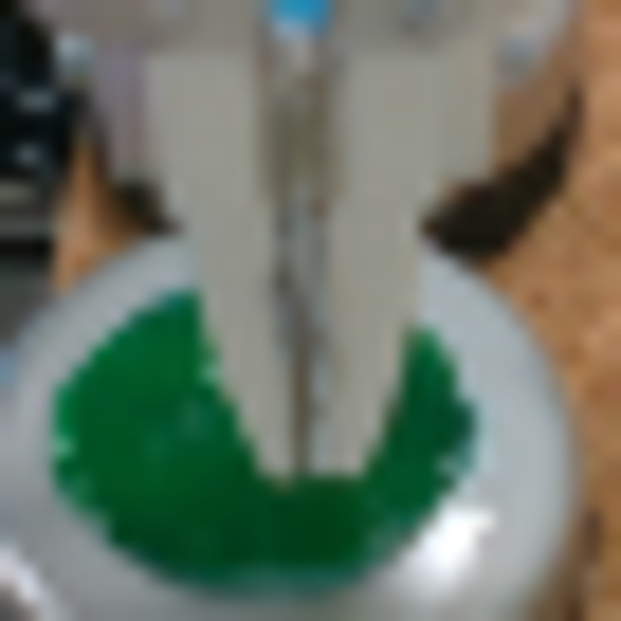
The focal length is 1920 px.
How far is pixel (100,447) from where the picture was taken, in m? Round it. 0.20 metres.
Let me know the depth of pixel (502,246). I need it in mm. 263 millimetres.
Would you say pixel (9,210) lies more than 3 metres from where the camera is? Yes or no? No.
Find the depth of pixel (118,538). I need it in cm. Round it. 19 centimetres.
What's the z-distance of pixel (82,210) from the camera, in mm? 271 millimetres.
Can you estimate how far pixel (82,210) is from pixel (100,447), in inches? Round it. 3 inches.
